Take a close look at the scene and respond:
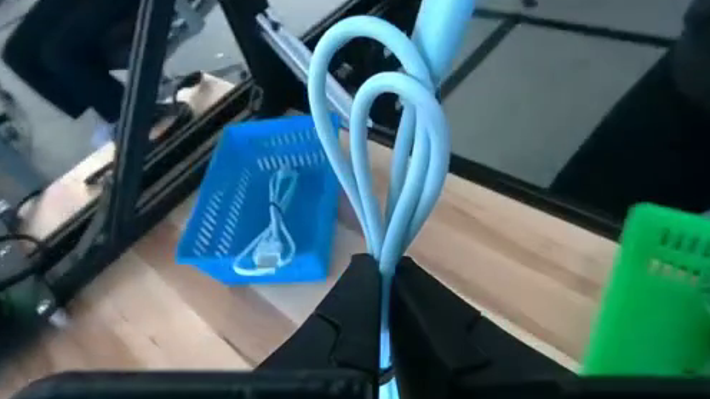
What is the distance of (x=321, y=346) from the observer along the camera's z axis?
6.5 centimetres

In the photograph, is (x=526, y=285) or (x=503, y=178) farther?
(x=503, y=178)

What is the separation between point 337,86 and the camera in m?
0.474

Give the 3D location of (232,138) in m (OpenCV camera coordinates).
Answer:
(-0.115, -0.058, 0.434)

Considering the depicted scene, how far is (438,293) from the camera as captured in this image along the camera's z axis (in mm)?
84

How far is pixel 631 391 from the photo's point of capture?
0.035m

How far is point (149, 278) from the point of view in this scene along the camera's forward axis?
0.414 m

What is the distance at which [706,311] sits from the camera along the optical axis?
280 millimetres

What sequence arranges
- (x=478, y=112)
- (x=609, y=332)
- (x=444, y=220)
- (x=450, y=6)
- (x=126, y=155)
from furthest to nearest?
(x=478, y=112) → (x=126, y=155) → (x=444, y=220) → (x=609, y=332) → (x=450, y=6)

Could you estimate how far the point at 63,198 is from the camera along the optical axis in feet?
1.696

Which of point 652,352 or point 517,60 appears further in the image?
point 517,60

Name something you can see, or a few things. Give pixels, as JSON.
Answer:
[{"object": "light blue USB cable", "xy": [380, 130]}, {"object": "blue basket", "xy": [261, 202]}]

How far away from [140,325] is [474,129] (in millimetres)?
1479

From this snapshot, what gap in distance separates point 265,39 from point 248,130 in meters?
0.104

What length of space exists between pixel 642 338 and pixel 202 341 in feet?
0.991

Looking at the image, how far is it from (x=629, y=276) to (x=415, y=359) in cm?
27.2

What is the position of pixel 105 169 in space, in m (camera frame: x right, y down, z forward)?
(-0.283, -0.034, 0.515)

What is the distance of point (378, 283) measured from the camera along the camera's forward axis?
90 millimetres
